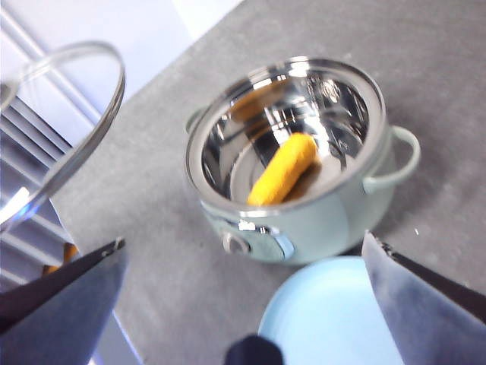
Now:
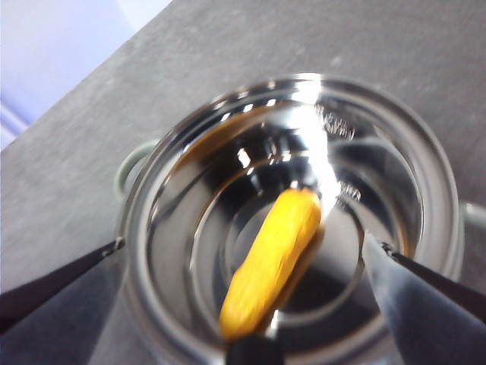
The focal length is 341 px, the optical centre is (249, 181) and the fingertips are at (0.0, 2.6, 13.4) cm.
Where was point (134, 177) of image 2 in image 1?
[195, 123]
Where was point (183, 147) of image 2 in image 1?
[228, 104]
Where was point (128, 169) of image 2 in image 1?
[191, 121]
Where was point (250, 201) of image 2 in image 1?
[272, 148]
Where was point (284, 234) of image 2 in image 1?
[289, 157]
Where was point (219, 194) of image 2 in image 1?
[251, 142]
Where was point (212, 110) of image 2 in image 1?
[246, 81]
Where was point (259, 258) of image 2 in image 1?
[272, 170]
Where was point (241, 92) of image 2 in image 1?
[264, 70]
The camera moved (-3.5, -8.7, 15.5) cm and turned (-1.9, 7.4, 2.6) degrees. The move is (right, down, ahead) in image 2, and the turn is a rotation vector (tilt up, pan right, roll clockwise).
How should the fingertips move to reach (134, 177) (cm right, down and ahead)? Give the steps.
In image 1: (195, 123)
Lens distortion: small
Without the rotation = (195, 123) rotated by (1.9, -7.4, -2.6) degrees = (145, 113)
Disparity in y = 113 - 177 = -64 px
Pixels from centre = 113 - 181 = -68 px
Depth = (focal length * move down - pixels from centre * move ahead) / disparity = (341 * (-8.7) - (-68) * 15.5) / (-64) = (-2966.7 - (-1054)) / (-64) = -1912.7 / (-64) = 29.9 cm
Right of the camera = (x - centre x) * depth / focal length = (134 - 249) * 29.9 / 341 = -10.1 cm
Down from the camera = (y - centre y) * depth / focal length = (177 - 181) * 29.9 / 341 = -0.4 cm
Offset = (right, down, depth) - fingertips = (-10.1, -0.4, 29.9) - (0.0, 2.6, 13.4) = (-10.1, -3.0, 16.5) cm
If I closed now, would that point be between the fingertips? no
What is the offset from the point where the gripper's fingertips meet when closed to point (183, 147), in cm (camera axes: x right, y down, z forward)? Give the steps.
In image 1: (228, 104)
Lens distortion: small
Without the rotation = (228, 104) rotated by (1.9, -7.4, -2.6) degrees = (179, 93)
Disparity in y = 93 - 147 = -54 px
Pixels from centre = 93 - 181 = -88 px
Depth = (focal length * move down - pixels from centre * move ahead) / disparity = (341 * (-8.7) - (-88) * 15.5) / (-54) = (-2966.7 - (-1364)) / (-54) = -1602.7 / (-54) = 29.7 cm
Right of the camera = (x - centre x) * depth / focal length = (183 - 249) * 29.7 / 341 = -5.7 cm
Down from the camera = (y - centre y) * depth / focal length = (147 - 181) * 29.7 / 341 = -3.0 cm
Offset = (right, down, depth) - fingertips = (-5.7, -3.0, 29.7) - (0.0, 2.6, 13.4) = (-5.7, -5.6, 16.3) cm
If I closed now, would that point be between the fingertips? no
